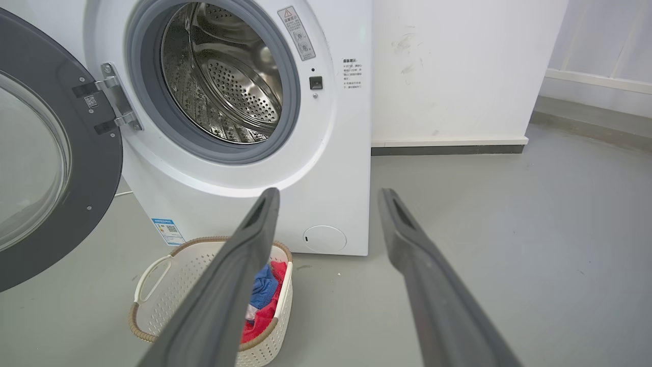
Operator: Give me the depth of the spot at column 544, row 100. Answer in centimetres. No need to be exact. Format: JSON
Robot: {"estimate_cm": 134}
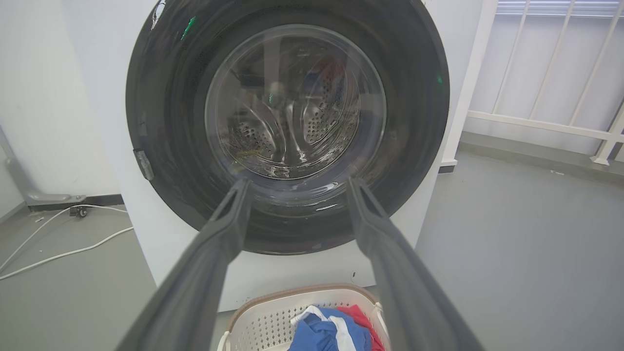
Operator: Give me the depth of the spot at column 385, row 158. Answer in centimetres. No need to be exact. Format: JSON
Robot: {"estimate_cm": 44}
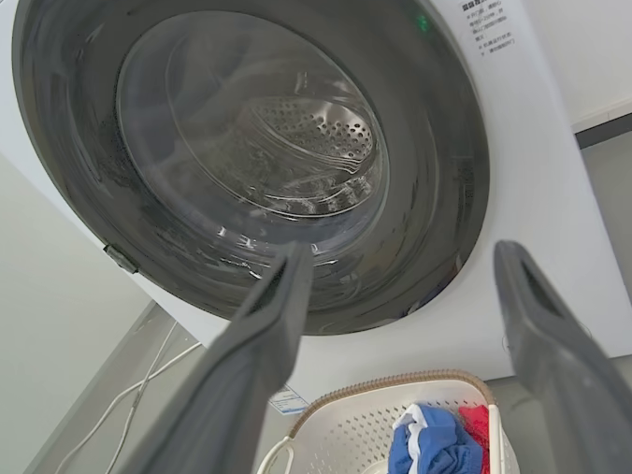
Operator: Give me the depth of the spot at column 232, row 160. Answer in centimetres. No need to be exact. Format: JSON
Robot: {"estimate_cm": 59}
